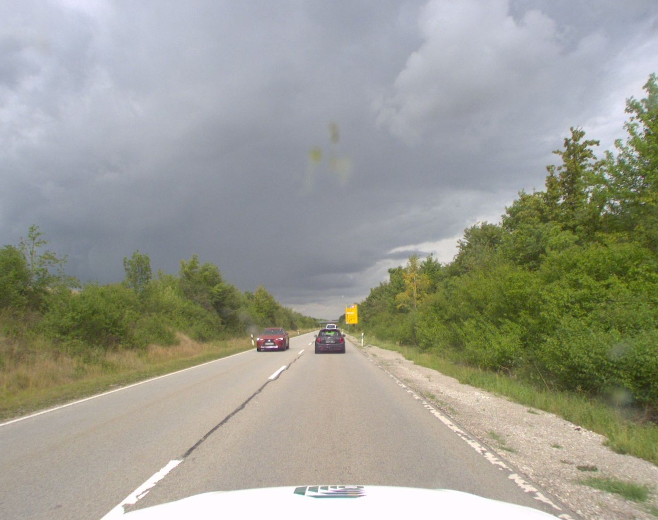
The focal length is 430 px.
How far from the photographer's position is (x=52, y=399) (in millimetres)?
9050

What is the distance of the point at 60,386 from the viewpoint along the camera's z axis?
12.3m

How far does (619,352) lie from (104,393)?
36.8ft

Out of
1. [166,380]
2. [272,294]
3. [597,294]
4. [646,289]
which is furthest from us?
[272,294]

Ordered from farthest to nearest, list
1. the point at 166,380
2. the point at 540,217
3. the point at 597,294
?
the point at 540,217
the point at 166,380
the point at 597,294

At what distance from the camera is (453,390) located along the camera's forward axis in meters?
10.2

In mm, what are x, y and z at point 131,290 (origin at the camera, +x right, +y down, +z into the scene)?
(-12308, 1969, 26533)

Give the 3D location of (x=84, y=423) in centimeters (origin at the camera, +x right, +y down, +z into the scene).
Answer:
(-403, 264, 668)

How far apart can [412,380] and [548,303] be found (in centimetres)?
395

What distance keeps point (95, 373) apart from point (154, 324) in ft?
34.4

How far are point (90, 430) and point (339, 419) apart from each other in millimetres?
3824

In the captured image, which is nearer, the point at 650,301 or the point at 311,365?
the point at 650,301

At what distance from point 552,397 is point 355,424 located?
5009mm

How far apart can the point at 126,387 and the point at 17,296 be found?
9229 millimetres

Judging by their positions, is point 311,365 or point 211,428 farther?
point 311,365

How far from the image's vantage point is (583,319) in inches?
406

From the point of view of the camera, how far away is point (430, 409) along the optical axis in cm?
727

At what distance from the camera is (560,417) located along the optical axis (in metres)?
7.56

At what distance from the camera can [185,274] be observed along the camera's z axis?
39.6m

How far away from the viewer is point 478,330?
51.5 feet

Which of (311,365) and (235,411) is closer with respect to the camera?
(235,411)

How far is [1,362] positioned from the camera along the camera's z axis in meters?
12.0

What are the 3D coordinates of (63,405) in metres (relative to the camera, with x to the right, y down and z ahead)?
(-5.41, 2.93, 8.33)
